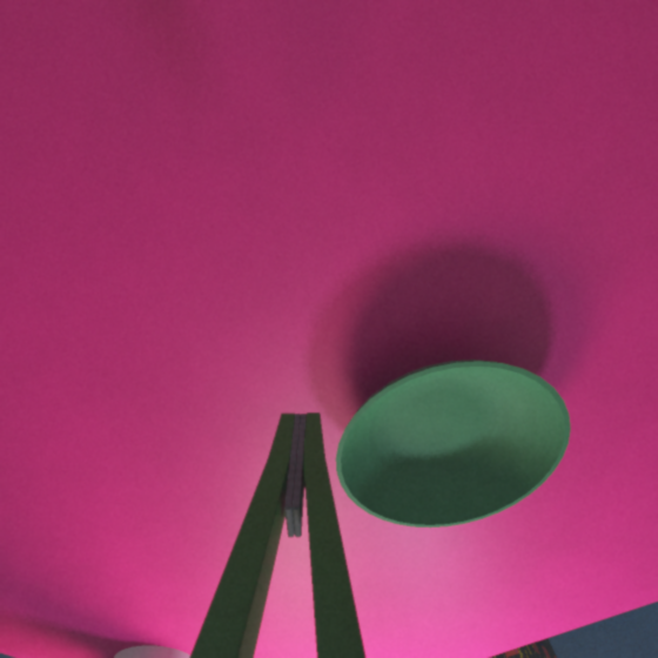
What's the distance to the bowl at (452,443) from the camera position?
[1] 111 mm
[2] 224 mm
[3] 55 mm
[2]
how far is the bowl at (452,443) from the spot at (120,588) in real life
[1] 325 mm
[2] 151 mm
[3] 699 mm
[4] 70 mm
[1]
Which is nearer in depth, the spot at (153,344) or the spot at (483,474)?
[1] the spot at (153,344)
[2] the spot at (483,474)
[1]
